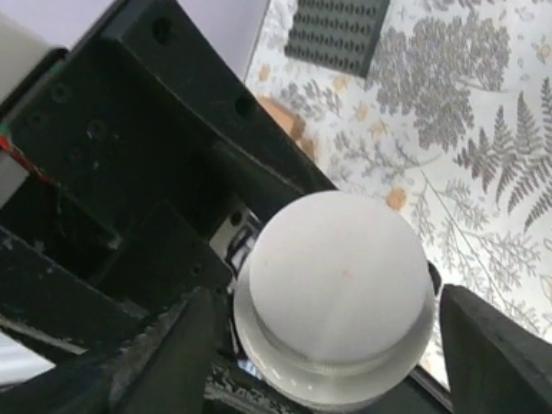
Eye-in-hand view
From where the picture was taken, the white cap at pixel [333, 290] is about 0.132 m away.
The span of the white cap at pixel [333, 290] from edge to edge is 0.044 m.
